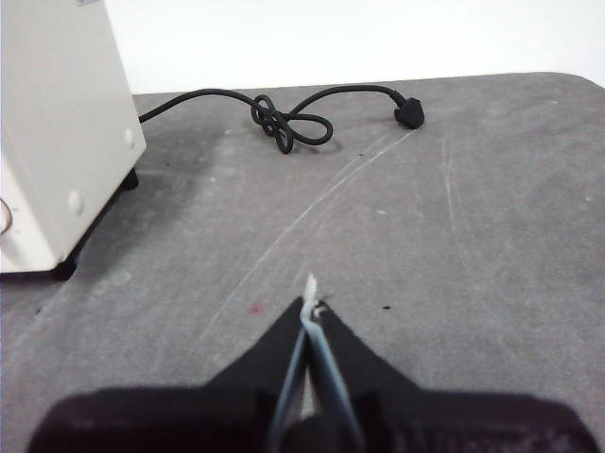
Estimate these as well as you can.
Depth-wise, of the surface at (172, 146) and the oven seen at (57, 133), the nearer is the oven seen at (57, 133).
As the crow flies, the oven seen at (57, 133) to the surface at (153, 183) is 15.9cm.
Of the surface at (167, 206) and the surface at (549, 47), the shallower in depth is the surface at (167, 206).
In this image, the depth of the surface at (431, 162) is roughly 45.3cm.
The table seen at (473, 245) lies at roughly 33.4cm from the camera.
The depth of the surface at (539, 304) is 28.0cm.
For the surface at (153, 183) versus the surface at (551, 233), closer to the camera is the surface at (551, 233).
